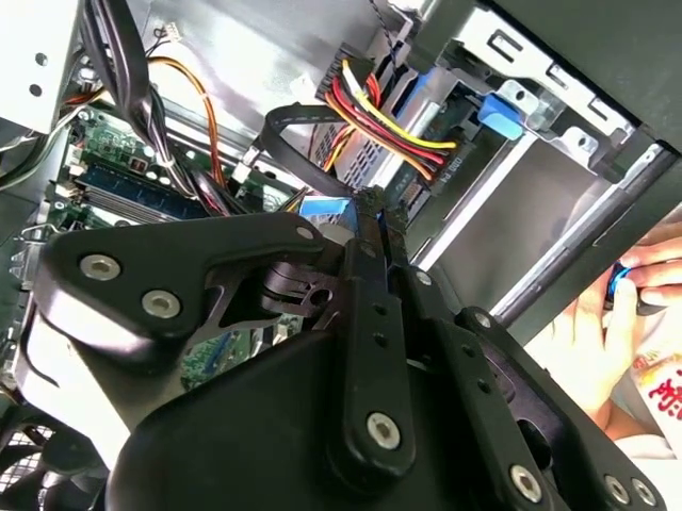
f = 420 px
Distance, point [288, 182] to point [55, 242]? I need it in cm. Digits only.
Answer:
25.9
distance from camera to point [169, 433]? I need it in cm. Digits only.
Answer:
5.6
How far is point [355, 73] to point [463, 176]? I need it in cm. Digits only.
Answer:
5.9
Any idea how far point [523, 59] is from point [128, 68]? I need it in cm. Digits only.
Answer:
14.3
